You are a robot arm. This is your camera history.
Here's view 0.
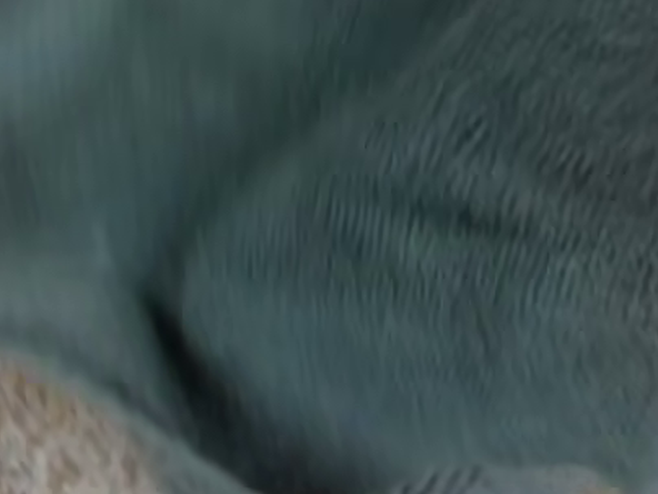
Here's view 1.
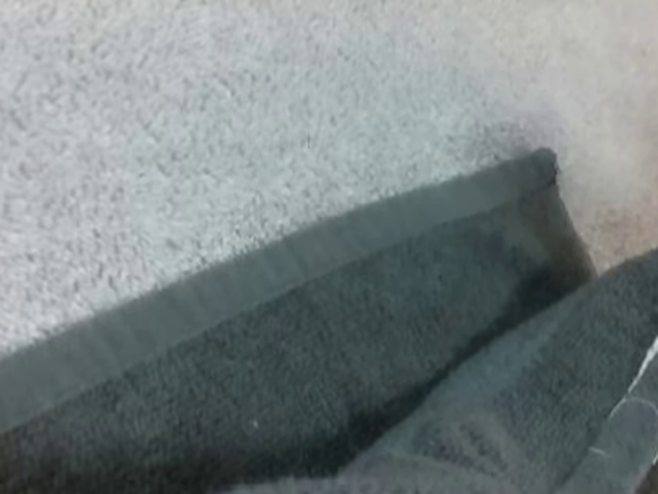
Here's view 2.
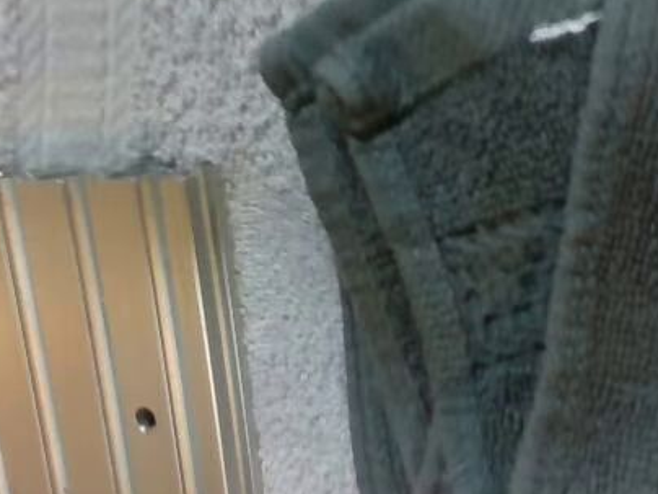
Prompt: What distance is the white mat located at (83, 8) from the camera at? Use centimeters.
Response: 18.8

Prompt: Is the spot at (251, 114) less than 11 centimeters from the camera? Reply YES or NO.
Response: NO.

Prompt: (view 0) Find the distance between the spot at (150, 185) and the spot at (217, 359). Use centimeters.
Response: 5.5

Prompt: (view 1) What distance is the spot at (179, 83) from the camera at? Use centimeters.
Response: 22.9

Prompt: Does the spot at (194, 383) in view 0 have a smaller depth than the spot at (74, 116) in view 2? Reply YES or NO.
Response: NO.

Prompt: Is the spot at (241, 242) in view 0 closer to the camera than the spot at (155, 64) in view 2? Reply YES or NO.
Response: NO.

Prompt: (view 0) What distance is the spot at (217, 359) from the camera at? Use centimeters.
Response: 24.3

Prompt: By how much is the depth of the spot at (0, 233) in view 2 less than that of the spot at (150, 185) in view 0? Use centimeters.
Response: 6.2

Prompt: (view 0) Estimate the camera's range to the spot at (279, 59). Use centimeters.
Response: 29.1

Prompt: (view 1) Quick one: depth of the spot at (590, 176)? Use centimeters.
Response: 36.2

